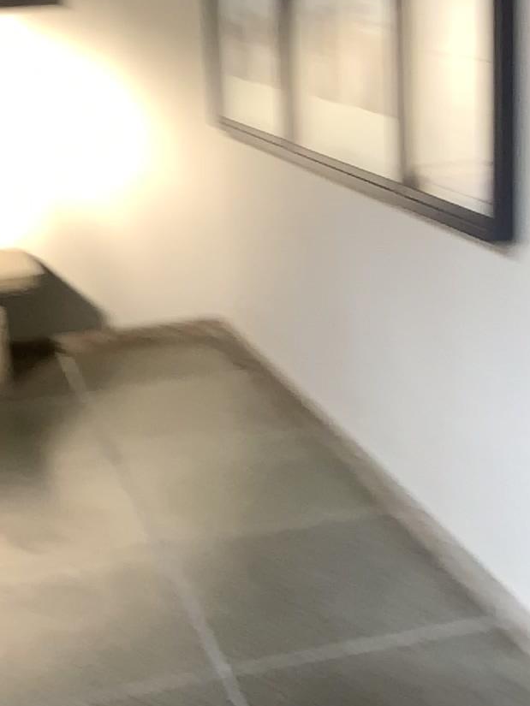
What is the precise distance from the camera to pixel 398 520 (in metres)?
3.71

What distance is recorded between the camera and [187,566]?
3.52 metres

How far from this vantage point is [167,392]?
484 centimetres

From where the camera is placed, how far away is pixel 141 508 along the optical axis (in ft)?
12.8

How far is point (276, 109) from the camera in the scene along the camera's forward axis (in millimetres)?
4396

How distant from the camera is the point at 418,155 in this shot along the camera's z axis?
10.8 ft

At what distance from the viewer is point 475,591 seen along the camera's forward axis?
129 inches

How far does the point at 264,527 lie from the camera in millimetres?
3726
